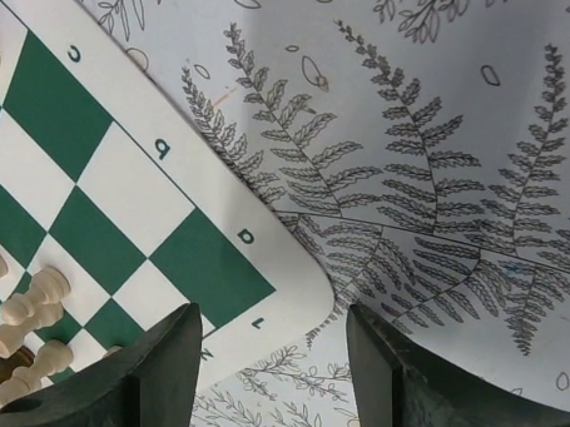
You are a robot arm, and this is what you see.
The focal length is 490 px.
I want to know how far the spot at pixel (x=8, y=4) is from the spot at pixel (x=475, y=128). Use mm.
140 millimeters
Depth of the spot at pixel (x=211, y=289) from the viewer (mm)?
172 millimeters
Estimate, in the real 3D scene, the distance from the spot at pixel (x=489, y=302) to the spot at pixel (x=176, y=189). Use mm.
98 millimeters
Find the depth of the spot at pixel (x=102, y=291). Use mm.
202 millimeters
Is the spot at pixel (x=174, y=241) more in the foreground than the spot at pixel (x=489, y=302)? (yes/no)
no
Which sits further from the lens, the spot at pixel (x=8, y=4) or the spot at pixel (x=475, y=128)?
the spot at pixel (x=8, y=4)
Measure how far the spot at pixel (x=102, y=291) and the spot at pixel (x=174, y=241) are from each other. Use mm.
56 millimeters
